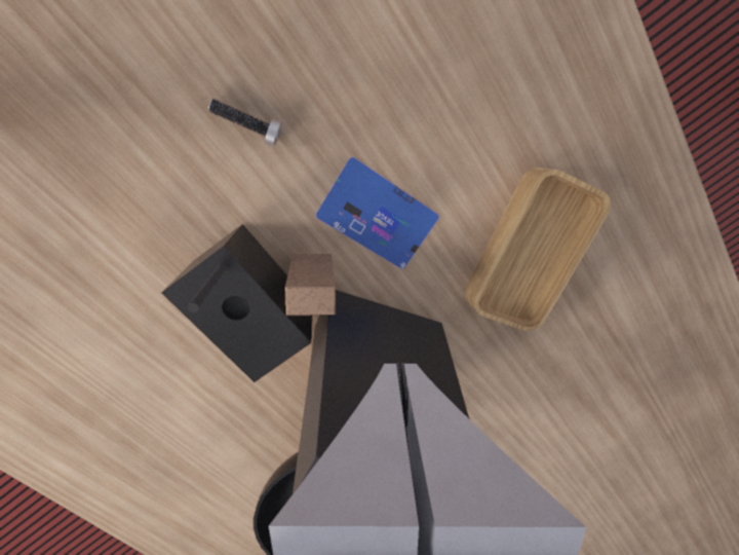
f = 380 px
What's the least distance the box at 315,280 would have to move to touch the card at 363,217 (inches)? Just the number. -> 0.7
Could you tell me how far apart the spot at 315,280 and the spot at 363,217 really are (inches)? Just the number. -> 3.0
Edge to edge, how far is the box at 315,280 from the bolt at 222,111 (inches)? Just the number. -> 3.2
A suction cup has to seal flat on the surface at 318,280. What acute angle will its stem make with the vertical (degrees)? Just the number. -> 90
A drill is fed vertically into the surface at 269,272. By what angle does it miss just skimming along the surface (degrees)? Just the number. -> 0
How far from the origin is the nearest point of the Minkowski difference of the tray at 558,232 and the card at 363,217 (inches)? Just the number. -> 2.0
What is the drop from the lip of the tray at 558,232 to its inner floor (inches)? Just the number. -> 0.7
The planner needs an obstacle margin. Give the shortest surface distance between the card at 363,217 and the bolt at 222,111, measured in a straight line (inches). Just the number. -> 2.0
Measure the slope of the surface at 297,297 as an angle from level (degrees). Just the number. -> 0
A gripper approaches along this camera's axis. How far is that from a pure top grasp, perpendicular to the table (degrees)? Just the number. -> 21
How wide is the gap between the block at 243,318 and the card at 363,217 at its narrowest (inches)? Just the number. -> 1.9
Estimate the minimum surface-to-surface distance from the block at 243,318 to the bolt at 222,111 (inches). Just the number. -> 2.4
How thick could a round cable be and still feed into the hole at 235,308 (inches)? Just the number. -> 0.7
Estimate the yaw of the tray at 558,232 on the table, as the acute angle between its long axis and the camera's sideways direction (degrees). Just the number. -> 68
